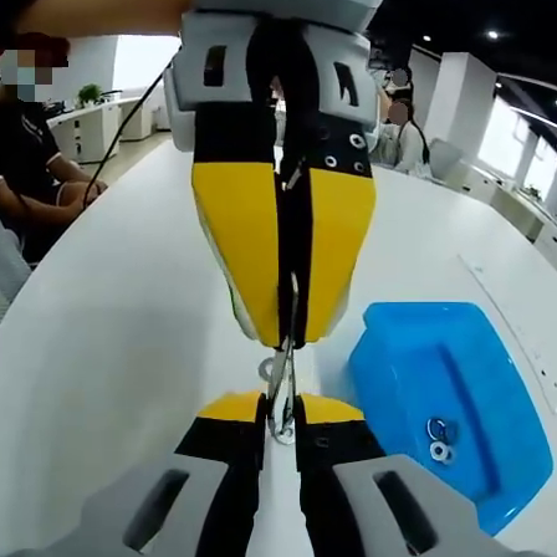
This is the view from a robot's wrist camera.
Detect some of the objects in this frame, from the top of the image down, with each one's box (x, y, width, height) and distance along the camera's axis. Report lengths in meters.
white cabinet: [119, 101, 34, 41]; 2.997 m
white cabinet: [48, 103, 73, 60]; 2.153 m
white cabinet: [461, 172, 39, 33]; 2.345 m
metal washer: [430, 441, 24, 24]; 0.126 m

